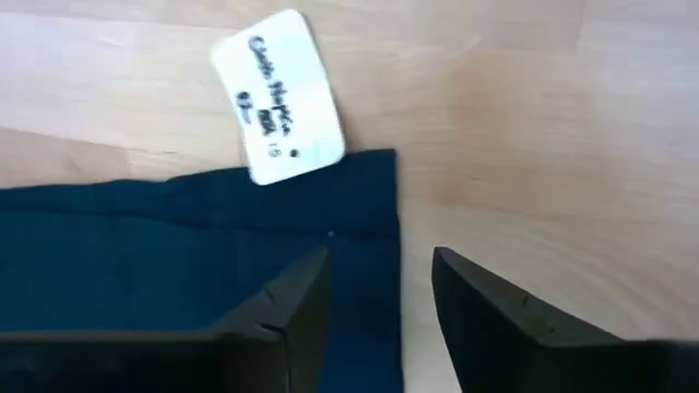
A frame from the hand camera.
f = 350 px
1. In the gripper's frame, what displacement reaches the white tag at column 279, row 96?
left 0.035 m; up 0.046 m; forward 0.025 m
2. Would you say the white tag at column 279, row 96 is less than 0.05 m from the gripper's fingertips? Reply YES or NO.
NO
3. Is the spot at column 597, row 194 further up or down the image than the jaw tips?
up
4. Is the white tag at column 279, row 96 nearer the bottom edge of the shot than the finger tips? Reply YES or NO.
NO
